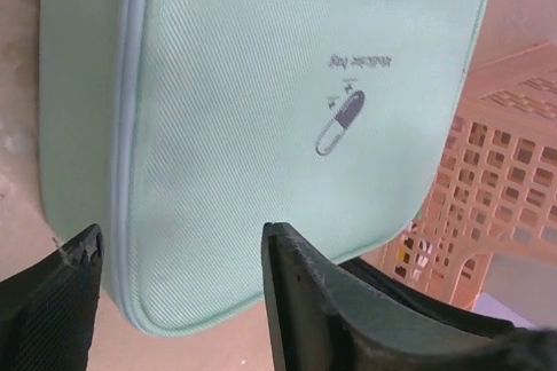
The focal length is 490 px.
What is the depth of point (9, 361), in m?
0.078
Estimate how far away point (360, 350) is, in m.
0.067
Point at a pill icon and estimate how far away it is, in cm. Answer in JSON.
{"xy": [347, 113], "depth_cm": 26.1}
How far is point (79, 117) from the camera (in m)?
0.209
